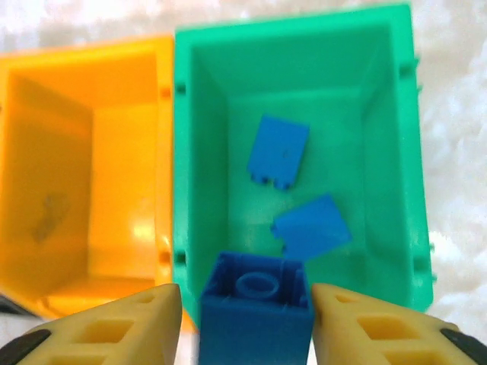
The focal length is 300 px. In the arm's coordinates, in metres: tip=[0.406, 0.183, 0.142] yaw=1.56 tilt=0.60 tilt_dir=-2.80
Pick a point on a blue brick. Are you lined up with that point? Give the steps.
Blue brick: pixel (256, 323)
Going straight down, the gripper lands at: (245, 298)
Error right in the picture ≈ 0.005 m
Error up in the picture ≈ -0.005 m
Picture right, in the arm's axes = (cos(yaw), sin(yaw)) = (cos(1.56), sin(1.56)) = (0.011, 1.000)
Picture up, in the arm's axes = (-sin(yaw), cos(yaw)) = (-1.000, 0.011)
Move = error right × picture right + error up × picture up = 0.005 × (0.011, 1.000) + (-0.005) × (-1.000, 0.011) = (0.005, 0.005) m
Goal = tip + move = (0.406, 0.183) + (0.005, 0.005) = (0.411, 0.188) m
Length of the move = √(0.005² + 0.005²) = 0.007 m
Lined up (within 0.02 m)? 0.007 < 0.02, so yes
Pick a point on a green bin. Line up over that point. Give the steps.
Green bin: pixel (380, 114)
Going straight down, the gripper lands at: (245, 298)
Error right in the picture ≈ 0.059 m
Error up in the picture ≈ 0.082 m
Picture right, in the arm's axes = (cos(yaw), sin(yaw)) = (cos(1.56), sin(1.56)) = (0.011, 1.000)
Picture up, in the arm's axes = (-sin(yaw), cos(yaw)) = (-1.000, 0.011)
Move = error right × picture right + error up × picture up = 0.059 × (0.011, 1.000) + 0.082 × (-1.000, 0.011) = (-0.081, 0.060) m
Goal = tip + move = (0.406, 0.183) + (-0.081, 0.060) = (0.325, 0.243) m
Length of the move = √((-0.081)² + 0.060²) = 0.101 m
Already lined up (within 0.02 m)? 0.101 ≥ 0.02, so no
